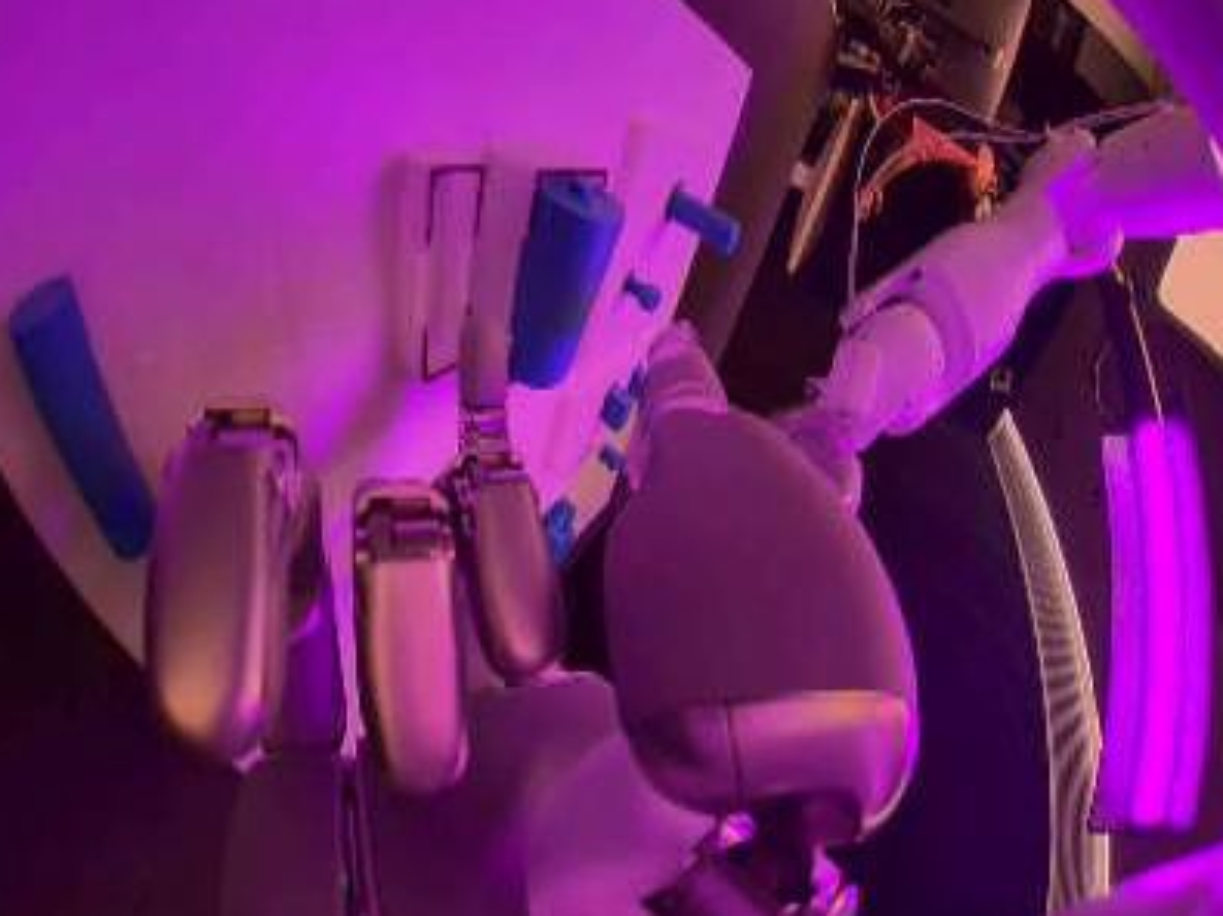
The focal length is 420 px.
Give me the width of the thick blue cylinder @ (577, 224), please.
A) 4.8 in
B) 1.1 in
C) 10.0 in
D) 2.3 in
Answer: B
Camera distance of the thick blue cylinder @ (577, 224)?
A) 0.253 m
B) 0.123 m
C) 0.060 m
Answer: B
